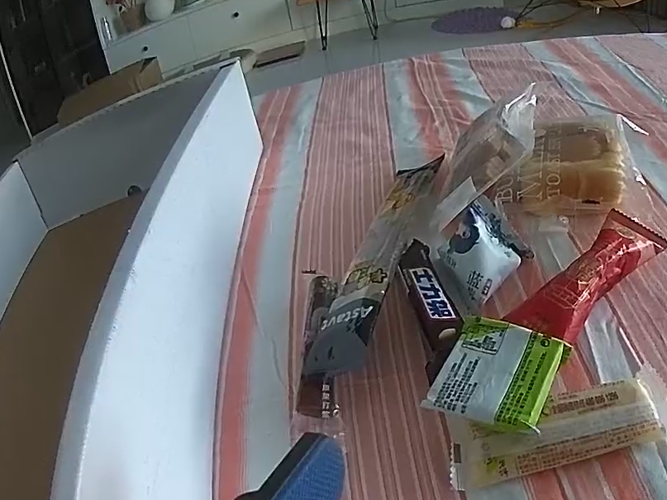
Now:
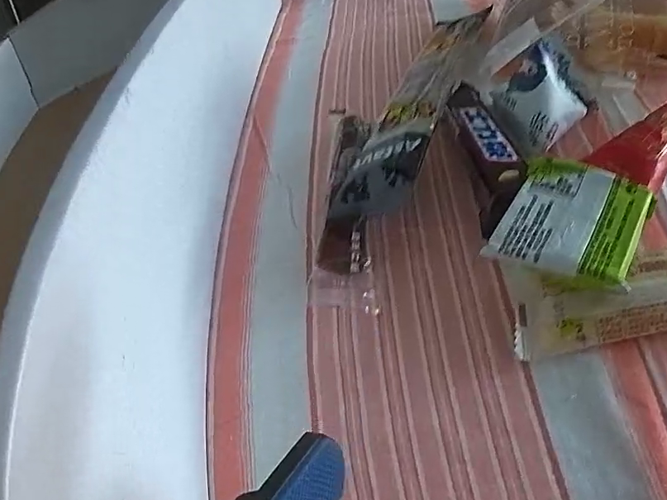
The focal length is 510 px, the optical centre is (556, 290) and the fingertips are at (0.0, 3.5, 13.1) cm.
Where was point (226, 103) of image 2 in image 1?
[218, 259]
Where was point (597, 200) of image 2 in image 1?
[515, 354]
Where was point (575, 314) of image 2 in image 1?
[498, 453]
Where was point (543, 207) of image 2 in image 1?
[471, 364]
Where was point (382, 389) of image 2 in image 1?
out of view
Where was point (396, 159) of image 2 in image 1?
[354, 323]
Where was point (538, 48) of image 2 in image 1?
[470, 212]
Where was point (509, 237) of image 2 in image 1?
[442, 392]
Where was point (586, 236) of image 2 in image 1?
[504, 388]
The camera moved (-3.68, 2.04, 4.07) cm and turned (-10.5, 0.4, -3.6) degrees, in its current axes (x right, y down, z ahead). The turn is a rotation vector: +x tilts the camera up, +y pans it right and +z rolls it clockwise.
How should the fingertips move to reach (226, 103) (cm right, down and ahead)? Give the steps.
Same point in image 1: (218, 259)
Lens distortion: too large to triangulate
Depth ≈ 22.7 cm
Right of the camera ≈ -18.4 cm
Down from the camera ≈ -10.4 cm
From the fingertips = (right, down, depth) - fingertips = (-18.4, -10.4, 22.7) - (0.0, 3.5, 13.1) = (-18.4, -13.9, 9.6) cm
If I closed now, would that point be between the fingertips? no
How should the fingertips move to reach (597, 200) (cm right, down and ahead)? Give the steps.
Same point in image 1: (515, 354)
Lens distortion: small
With the camera's turn undone = (515, 354) rotated by (10.5, -0.4, 3.6) degrees = (511, 257)
Shift in x = 511 - 597 = -86 px
Pixels from centre = 511 - 556 = -45 px
Depth = (focal length * move right - pixels from centre * move ahead) / shift = (510 * (-3.68) - (-45) * 4.07) / (-86) = (-1876.8 - (-183.15)) / (-86) = -1693.65 / (-86) = 19.7 cm
Right of the camera = (x - centre x) * depth / focal length = (597 - 556) * 19.7 / 510 = 1.6 cm
Down from the camera = (y - centre y) * depth / focal length = (200 - 290) * 19.7 / 510 = -3.5 cm
From the fingertips = (right, down, depth) - fingertips = (1.6, -3.5, 19.7) - (0.0, 3.5, 13.1) = (1.6, -7.0, 6.6) cm
If I closed now, would that point be between the fingertips? no
